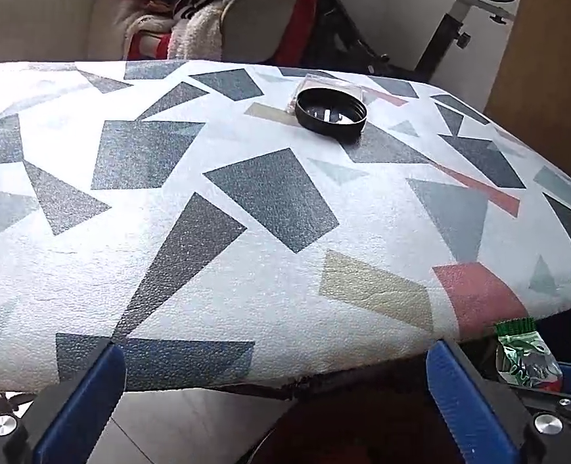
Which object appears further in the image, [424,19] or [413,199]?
[424,19]

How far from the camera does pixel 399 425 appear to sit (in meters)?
0.386

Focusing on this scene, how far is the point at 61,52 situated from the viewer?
1071 millimetres

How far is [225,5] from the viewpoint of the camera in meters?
0.867

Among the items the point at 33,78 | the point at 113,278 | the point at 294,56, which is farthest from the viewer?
the point at 294,56

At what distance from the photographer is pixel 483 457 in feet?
0.243

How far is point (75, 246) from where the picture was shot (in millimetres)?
265

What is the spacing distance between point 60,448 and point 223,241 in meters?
0.234

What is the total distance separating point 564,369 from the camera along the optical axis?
209 millimetres

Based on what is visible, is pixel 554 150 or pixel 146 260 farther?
pixel 554 150

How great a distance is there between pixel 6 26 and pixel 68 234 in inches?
42.79

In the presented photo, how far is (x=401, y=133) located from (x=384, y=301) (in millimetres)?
323

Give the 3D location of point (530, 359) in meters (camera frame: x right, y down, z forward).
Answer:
(0.161, 0.084, 0.221)

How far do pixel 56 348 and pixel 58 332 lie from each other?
0.44 inches

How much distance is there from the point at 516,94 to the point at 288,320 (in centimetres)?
82.5

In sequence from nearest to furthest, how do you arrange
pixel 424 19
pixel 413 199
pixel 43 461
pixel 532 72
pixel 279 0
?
pixel 43 461 < pixel 413 199 < pixel 532 72 < pixel 279 0 < pixel 424 19

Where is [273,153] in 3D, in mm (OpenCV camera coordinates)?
(-12, -82, 418)

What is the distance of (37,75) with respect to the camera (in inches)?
20.10

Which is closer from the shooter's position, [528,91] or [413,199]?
[413,199]

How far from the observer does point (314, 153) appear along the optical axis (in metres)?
0.433

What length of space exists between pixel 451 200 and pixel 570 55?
0.609 meters

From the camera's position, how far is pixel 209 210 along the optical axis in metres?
0.323

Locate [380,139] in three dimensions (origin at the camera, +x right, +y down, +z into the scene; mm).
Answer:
(122, -118, 499)
